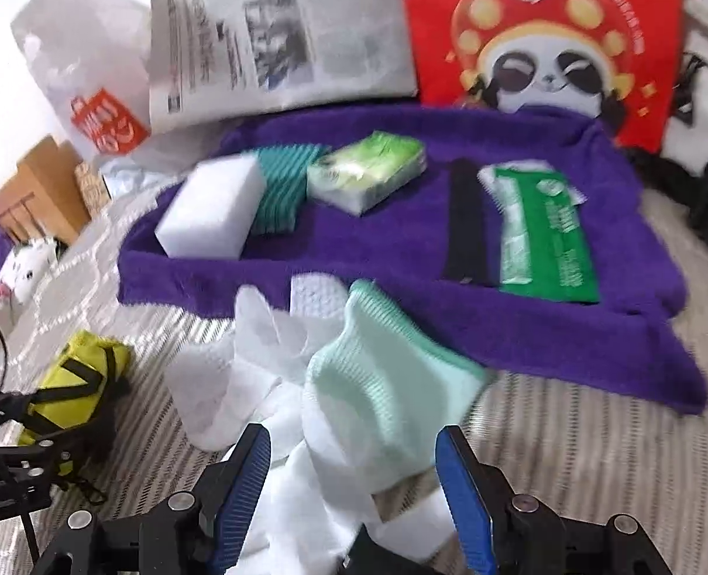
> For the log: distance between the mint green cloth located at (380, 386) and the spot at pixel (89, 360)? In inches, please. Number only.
8.0
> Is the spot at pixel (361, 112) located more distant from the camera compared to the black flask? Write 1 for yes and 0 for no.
no black flask in view
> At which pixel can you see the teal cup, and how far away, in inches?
teal cup not found
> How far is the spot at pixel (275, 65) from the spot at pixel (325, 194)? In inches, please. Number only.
7.1
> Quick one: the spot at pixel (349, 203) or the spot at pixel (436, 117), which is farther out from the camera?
spot at pixel (436, 117)
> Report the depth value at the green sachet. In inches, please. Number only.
7.5
